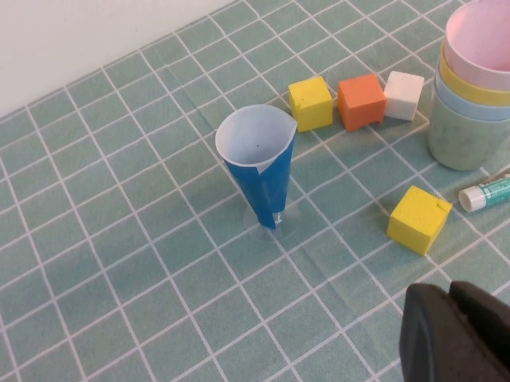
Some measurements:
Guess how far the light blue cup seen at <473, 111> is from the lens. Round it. approx. 14 inches
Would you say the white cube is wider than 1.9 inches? nope
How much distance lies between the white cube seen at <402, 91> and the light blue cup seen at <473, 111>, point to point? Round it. approx. 4 inches
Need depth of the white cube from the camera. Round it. approx. 18 inches
